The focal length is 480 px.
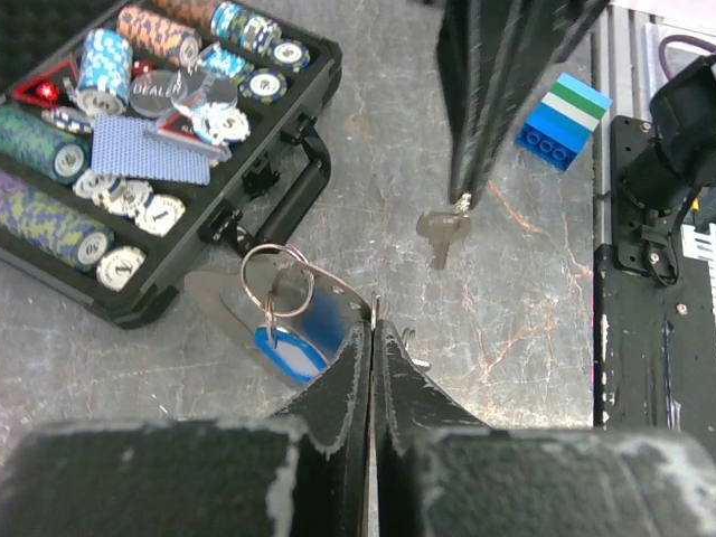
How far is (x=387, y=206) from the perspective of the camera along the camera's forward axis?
18.62 inches

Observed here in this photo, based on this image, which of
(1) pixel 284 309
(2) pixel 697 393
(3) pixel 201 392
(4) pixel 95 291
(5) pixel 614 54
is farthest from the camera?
(5) pixel 614 54

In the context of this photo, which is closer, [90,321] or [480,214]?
[90,321]

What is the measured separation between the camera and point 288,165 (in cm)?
48.4

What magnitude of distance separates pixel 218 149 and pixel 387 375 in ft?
1.211

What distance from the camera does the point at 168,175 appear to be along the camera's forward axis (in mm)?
398

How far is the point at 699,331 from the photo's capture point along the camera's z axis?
1.443ft

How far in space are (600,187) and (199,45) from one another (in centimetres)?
43.5

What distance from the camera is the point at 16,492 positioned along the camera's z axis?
1.25 inches

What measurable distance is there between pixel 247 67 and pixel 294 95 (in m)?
0.056

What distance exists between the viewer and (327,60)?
0.472m

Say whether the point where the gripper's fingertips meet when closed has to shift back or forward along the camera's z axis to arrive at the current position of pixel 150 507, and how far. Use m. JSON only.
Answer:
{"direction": "back", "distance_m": 0.118}

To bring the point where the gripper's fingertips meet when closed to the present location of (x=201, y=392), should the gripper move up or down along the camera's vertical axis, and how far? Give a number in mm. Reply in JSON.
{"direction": "down", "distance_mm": 79}

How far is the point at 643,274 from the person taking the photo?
0.460 meters

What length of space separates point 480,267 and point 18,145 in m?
0.398

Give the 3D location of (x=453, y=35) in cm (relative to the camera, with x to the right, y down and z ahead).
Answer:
(4.0, -9.8, 20.1)

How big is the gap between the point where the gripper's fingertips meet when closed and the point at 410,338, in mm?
275

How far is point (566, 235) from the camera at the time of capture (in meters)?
0.476

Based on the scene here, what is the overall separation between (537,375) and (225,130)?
1.136 ft

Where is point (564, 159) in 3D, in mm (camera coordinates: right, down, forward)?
(219, -116, 503)

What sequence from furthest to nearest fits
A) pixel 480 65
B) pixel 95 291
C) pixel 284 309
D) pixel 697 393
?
pixel 697 393 > pixel 95 291 > pixel 480 65 > pixel 284 309

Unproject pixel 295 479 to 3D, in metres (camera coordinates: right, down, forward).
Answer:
(-0.004, 0.015, 0.035)

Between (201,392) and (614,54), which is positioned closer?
(201,392)

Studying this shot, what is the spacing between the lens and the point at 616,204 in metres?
0.488

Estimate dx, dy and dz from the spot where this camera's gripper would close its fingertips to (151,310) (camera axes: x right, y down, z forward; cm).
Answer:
(-16.2, 1.3, 22.6)

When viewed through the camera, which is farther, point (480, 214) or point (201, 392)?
point (480, 214)

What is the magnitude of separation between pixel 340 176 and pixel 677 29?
1.718 feet
